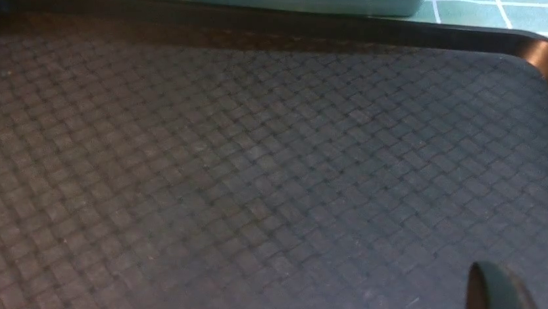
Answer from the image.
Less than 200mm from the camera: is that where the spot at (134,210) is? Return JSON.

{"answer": false}

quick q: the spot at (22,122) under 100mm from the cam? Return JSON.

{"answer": false}

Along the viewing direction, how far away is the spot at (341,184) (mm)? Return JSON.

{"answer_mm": 282}

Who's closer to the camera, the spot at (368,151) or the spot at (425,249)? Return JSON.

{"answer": "spot at (425,249)"}

